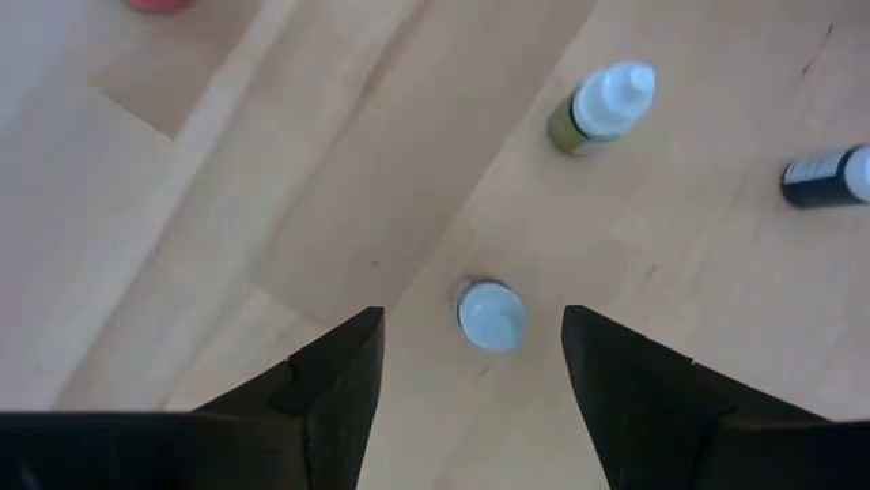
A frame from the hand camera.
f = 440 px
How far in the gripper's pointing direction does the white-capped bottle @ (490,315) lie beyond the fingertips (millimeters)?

12 mm.

